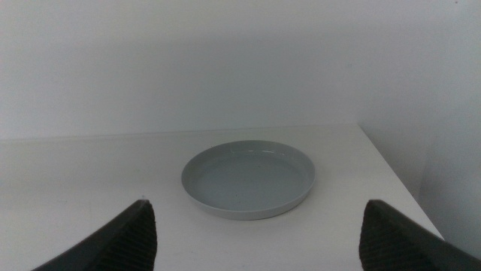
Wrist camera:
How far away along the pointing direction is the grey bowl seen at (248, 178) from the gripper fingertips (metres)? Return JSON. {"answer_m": 0.337}
